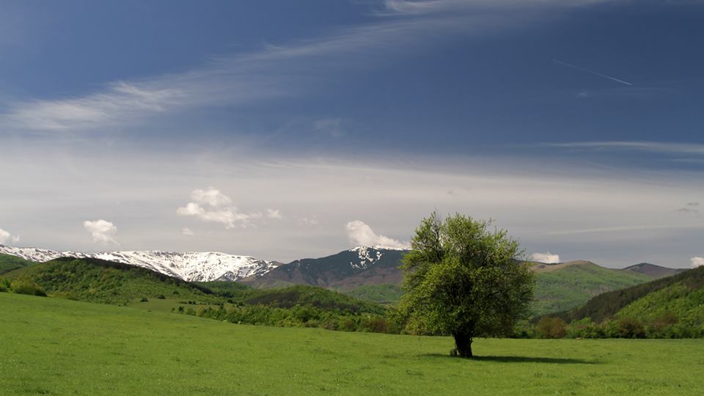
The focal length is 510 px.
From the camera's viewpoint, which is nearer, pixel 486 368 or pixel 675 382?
pixel 675 382

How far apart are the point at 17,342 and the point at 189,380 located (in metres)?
23.6

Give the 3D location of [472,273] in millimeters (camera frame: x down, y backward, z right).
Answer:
(8338, -56062, 13253)

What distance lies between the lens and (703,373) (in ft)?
158

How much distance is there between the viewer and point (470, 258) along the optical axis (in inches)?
2334

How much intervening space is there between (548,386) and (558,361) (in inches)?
917

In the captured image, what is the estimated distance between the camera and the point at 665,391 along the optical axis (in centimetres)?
3669

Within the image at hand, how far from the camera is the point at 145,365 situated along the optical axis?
43500mm

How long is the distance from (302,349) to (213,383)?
2966cm

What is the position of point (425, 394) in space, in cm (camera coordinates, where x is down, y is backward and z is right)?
(1390, -3616, 522)

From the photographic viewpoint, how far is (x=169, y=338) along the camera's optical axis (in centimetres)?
6725

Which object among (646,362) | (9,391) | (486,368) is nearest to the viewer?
(9,391)

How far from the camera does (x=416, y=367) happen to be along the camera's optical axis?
168 feet

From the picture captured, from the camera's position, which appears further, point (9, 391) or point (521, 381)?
point (521, 381)

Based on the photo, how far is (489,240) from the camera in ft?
192

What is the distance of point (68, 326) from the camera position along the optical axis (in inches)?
2699

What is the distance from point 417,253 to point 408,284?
3.86 m

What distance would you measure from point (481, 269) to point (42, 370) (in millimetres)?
41578

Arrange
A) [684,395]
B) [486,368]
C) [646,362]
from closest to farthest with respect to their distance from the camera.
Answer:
[684,395], [486,368], [646,362]

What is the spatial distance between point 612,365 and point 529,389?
76.7 ft

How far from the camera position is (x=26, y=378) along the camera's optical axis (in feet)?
109

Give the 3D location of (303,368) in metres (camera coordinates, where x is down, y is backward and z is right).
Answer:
(16.23, -48.56, -4.57)

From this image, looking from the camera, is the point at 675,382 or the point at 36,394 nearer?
the point at 36,394
